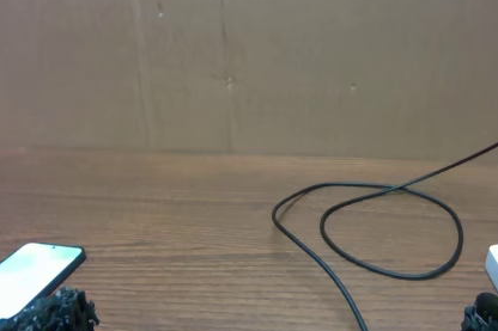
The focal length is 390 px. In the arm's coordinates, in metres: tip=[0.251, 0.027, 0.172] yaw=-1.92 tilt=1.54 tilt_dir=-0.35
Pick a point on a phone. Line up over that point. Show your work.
Phone: at (29, 274)
Spot straight below the gripper: below the picture
Error right in the picture ~ -0.251 m
Error up in the picture ~ 0.217 m
Picture right, in the arm's axes = (cos(yaw), sin(yaw)) = (cos(-1.92), sin(-1.92)) = (-0.342, -0.940)
Picture up, in the arm's axes = (-sin(yaw), cos(yaw)) = (0.940, -0.342)
Move = error right * picture right + error up * picture up = -0.251 * (-0.342, -0.940) + 0.217 * (0.940, -0.342) = (0.290, 0.162) m
Goal = tip + move = (0.251, 0.027) + (0.290, 0.162) = (0.541, 0.189) m
Length of the move = sqrt(0.290**2 + 0.162**2) = 0.332 m
Already lined up (within 0.02 m)? 0.332 >= 0.02, so no
